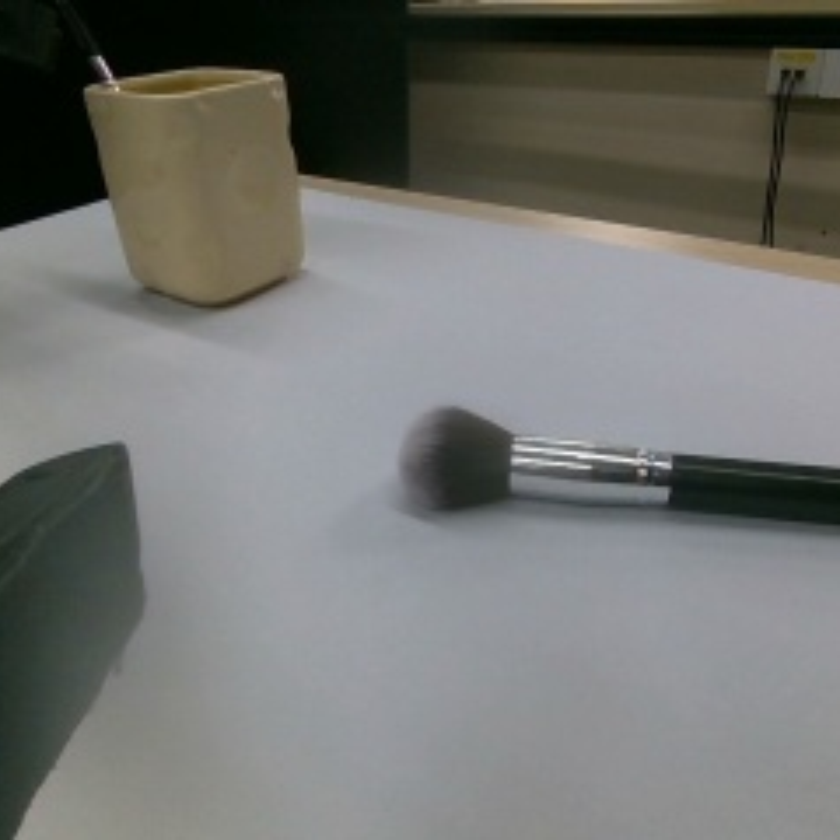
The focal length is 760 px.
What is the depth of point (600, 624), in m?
0.20
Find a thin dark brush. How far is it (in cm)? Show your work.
Pixel: (456, 449)
Endpoints: (404, 458), (509, 458)
Apparent span = 509 - 404 = 105 px
Real span ≈ 3.4 cm
Distance = focal length · real span / apparent span = 760 · 3.4 / 105 = 24.6 cm
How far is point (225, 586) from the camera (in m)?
0.23
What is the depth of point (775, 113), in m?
1.31
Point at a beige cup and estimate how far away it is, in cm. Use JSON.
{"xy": [187, 124], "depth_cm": 35.5}
